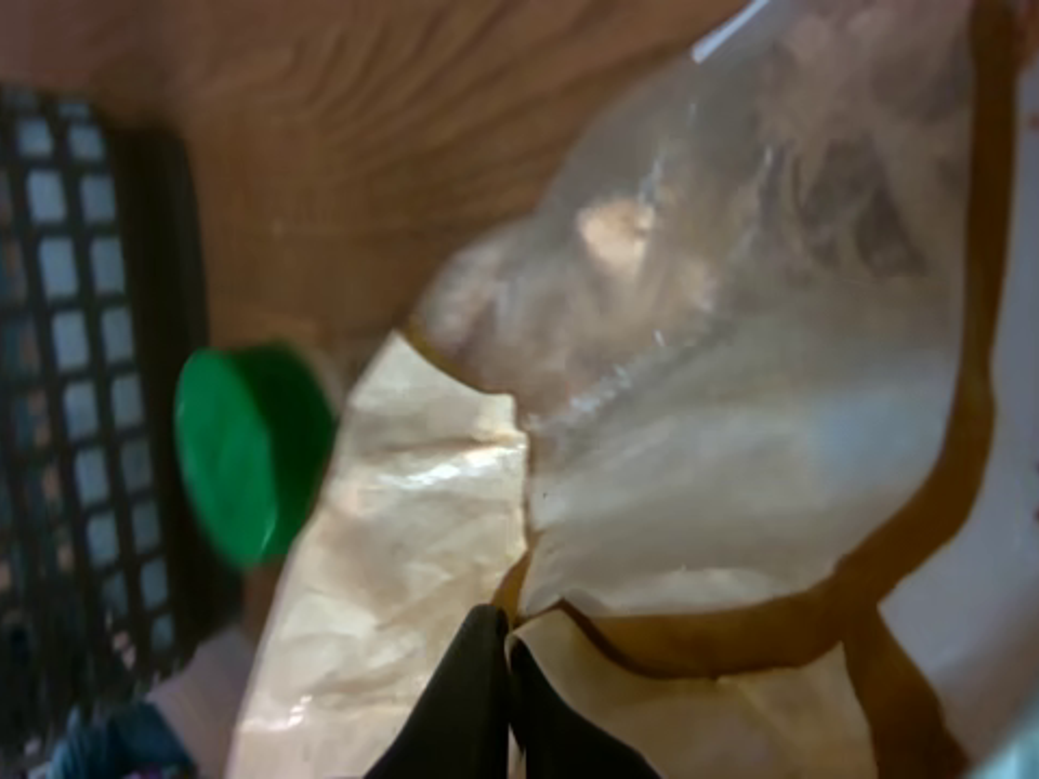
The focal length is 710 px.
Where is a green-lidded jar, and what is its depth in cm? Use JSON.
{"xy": [254, 412], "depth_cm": 19.0}
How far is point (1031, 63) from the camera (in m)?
0.127
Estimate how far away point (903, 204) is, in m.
0.143
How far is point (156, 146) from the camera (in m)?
0.398
